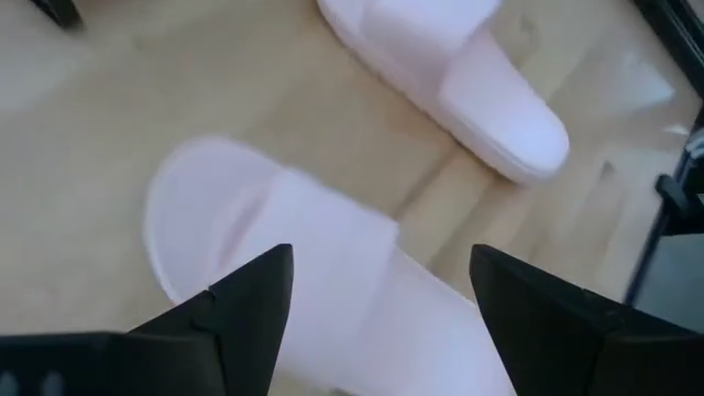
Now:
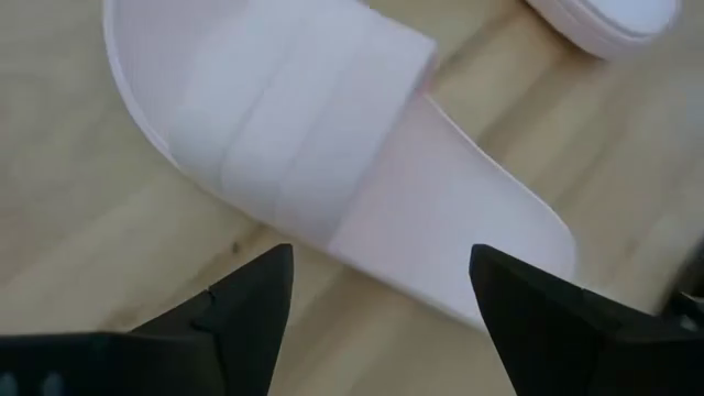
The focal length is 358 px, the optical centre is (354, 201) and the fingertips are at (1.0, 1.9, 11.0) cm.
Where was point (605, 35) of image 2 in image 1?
[522, 173]
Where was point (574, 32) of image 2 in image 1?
[500, 167]
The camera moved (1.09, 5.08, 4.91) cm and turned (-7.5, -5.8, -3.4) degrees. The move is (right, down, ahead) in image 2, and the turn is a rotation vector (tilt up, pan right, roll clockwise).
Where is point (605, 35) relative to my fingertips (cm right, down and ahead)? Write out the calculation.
Match in image 1: (522, 173)
Lens distortion: small
Corrected for the turn = (522, 173) rotated by (7.5, 5.8, 3.4) degrees = (575, 134)
Shift in y = 134 - 35 = 99 px
Pixels from centre = 134 - 201 = -67 px
Depth = (focal length * move down - pixels from centre * move ahead) / shift = (358 * 5.08 - (-67) * 4.91) / 99 = (1818.64 - (-328.97)) / 99 = 2147.61 / 99 = 21.7 cm
Right of the camera ≈ 15.5 cm
Down from the camera ≈ -10.2 cm
Offset = (right, down, depth) - fingertips = (15.5, -10.2, 21.7) - (1.0, 1.9, 11.0) = (14.5, -12.1, 10.7) cm
If I closed now, would that point be between the fingertips? no
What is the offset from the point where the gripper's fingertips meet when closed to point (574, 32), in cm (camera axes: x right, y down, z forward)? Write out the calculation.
Match in image 1: (500, 167)
Lens distortion: small
Corrected for the turn = (500, 167) rotated by (7.5, 5.8, 3.4) degrees = (551, 126)
Shift in y = 126 - 32 = 94 px
Pixels from centre = 126 - 201 = -75 px
Depth = (focal length * move down - pixels from centre * move ahead) / shift = (358 * 5.08 - (-75) * 4.91) / 94 = (1818.64 - (-368.25)) / 94 = 2186.89 / 94 = 23.3 cm
Right of the camera ≈ 14.5 cm
Down from the camera ≈ -11.2 cm
Offset = (right, down, depth) - fingertips = (14.5, -11.2, 23.3) - (1.0, 1.9, 11.0) = (13.5, -13.1, 12.3) cm
If I closed now, would that point be between the fingertips? no
